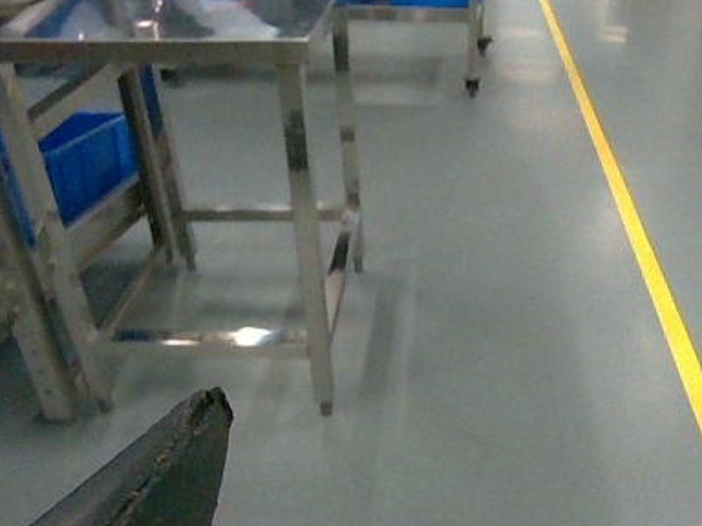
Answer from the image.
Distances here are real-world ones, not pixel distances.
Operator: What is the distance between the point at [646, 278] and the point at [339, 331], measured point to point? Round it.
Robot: 0.8 m
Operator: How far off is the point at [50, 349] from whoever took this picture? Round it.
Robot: 1.5 m
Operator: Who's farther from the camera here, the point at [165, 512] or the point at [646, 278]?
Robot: The point at [646, 278]
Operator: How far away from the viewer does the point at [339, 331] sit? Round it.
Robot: 1.8 m
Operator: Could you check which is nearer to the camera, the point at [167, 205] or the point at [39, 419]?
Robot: The point at [39, 419]
